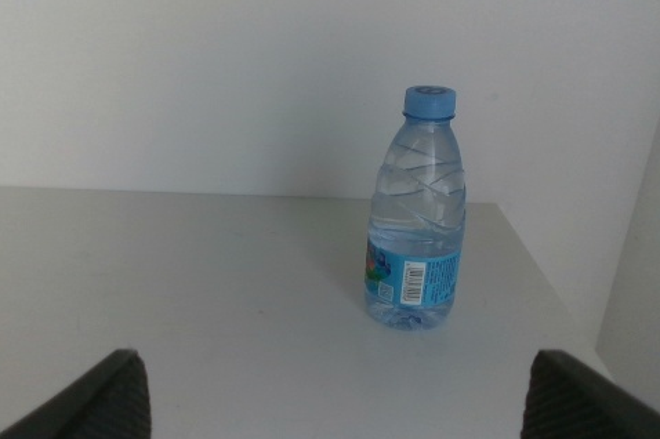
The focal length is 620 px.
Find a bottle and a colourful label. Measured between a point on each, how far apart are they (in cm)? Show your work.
Bottle: pixel (416, 216), depth ≈ 40.9 cm
Colourful label: pixel (410, 280), depth ≈ 42.4 cm
Difference in the image plane ≈ 4.4 cm
Depth difference = 42.4 − 40.9 = 1.5 cm
Straight-line distance = √(difference in the image plane² + depth difference²) = √(4.4² + 1.5²) = 4.6 cm
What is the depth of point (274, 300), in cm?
48.3
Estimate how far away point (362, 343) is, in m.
0.44
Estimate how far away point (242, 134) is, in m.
0.63
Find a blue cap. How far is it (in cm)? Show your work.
Position in the image: (428, 102)
Edges: (405, 102), (454, 102)
Span in pixels = 454 − 405 = 49 px
True span ≈ 3.0 cm
Distance = focal length × true span / span in pixels = 620 × 3.0 / 49 = 38.0 cm
